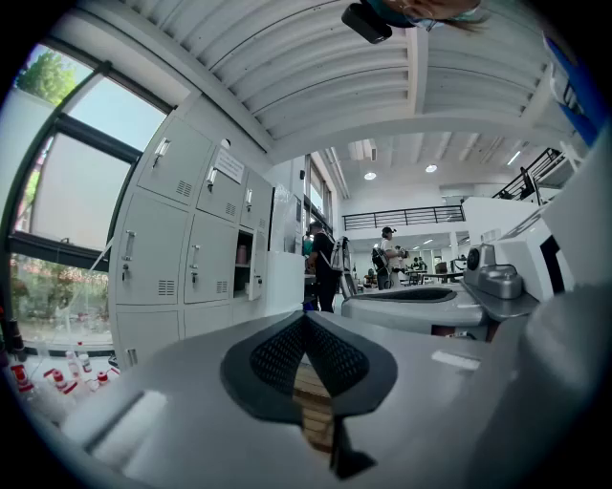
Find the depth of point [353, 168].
5.31 meters

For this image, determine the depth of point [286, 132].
1.72 meters

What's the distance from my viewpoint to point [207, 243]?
0.66 meters

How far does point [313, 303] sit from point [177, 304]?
1.78 meters

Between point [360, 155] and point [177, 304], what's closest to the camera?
point [177, 304]

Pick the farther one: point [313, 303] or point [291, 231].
point [313, 303]

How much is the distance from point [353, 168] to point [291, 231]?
5.19 meters

